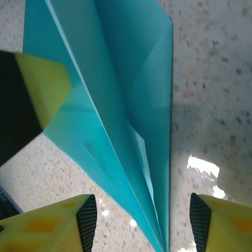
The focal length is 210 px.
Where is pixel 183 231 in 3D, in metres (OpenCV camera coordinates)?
(0.034, 0.063, 0.119)

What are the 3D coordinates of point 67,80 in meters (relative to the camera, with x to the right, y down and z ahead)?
(-0.034, -0.026, 0.121)

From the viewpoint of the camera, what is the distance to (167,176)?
11.6 centimetres

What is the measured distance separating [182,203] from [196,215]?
34 millimetres

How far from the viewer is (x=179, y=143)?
0.108m

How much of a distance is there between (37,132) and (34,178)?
0.224m

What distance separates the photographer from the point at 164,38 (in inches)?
3.93

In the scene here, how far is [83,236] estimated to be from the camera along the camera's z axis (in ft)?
0.253

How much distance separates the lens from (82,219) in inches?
2.98

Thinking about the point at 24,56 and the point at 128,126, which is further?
the point at 128,126

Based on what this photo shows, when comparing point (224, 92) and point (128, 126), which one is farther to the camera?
point (128, 126)

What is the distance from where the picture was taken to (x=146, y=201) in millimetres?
117

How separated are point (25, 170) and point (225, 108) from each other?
12.27 inches

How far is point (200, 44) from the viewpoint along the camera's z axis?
0.294 ft

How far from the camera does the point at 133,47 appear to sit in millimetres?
112

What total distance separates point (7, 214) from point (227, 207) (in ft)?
1.572

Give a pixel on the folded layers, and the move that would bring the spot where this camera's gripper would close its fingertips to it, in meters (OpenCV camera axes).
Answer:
(123, 105), offset (-0.009, -0.047, 0.030)

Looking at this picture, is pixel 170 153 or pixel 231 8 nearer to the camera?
pixel 231 8
